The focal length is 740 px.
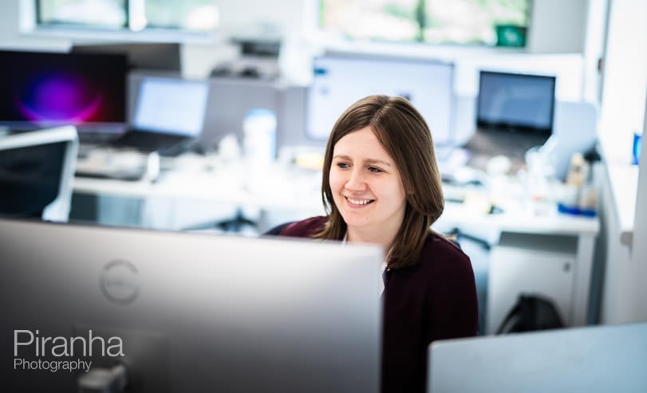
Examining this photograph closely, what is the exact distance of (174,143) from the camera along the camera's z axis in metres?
3.35

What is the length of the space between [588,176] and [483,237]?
0.55 meters

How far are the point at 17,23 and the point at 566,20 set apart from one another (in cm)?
446

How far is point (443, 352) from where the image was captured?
0.74 meters

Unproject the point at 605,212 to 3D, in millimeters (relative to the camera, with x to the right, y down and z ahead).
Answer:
(1035, 59, 2715)

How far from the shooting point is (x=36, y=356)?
32.2 inches

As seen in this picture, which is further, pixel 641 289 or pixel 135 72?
pixel 135 72

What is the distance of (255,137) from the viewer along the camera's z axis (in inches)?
126

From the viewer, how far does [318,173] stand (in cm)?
319

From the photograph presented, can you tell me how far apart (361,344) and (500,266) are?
2.16m

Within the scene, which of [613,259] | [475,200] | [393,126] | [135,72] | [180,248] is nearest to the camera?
[180,248]

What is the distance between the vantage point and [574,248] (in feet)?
9.18

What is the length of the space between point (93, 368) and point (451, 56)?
535 cm

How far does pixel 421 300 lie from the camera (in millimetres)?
1282

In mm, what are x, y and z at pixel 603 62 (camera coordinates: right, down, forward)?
(977, -468, 2578)

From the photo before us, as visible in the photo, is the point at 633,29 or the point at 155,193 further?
the point at 155,193

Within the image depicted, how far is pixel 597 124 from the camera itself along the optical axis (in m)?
3.06

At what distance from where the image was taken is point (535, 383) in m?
0.78

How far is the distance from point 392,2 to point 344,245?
5.61 m

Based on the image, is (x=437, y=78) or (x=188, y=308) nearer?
(x=188, y=308)

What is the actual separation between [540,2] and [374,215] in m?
4.56

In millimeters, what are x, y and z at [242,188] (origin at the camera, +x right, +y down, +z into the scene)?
(-335, -33, 3039)

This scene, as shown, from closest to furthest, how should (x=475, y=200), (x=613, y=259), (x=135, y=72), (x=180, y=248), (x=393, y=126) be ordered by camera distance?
(x=180, y=248) < (x=393, y=126) < (x=613, y=259) < (x=475, y=200) < (x=135, y=72)
